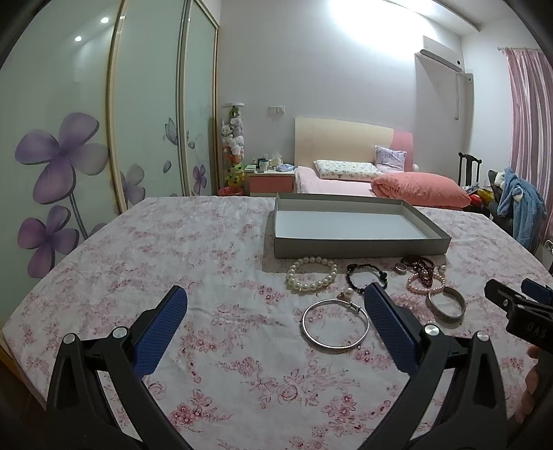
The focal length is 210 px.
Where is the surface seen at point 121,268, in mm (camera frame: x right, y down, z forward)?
(-243, 68, 266)

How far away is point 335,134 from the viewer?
2141 mm

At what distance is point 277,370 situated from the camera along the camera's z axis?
15.4cm

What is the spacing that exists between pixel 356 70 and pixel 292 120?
1019 mm

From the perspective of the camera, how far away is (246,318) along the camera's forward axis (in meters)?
0.209

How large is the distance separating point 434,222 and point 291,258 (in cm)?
41.3

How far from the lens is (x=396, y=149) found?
84.12 inches

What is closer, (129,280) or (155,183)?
(129,280)

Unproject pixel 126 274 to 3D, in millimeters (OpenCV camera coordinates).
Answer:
(-223, 73, 255)

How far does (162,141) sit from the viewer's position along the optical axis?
120.1 centimetres

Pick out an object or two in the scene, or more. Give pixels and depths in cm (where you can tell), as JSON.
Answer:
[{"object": "wide silver cuff", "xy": [446, 305], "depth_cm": 20.2}, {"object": "thin silver bangle", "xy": [335, 326]}, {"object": "empty grey box", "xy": [359, 248], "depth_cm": 29.9}, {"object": "bed", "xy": [380, 180], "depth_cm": 151.7}, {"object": "white pearl bracelet", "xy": [311, 274]}, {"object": "black bead bracelet", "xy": [363, 277]}]

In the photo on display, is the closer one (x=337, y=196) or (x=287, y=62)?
(x=337, y=196)

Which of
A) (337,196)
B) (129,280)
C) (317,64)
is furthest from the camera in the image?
(317,64)

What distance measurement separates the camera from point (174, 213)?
458 millimetres

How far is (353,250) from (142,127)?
48.83 inches

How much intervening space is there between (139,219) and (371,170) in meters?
2.073

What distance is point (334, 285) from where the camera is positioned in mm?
258

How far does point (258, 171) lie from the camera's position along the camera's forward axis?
2.105 meters
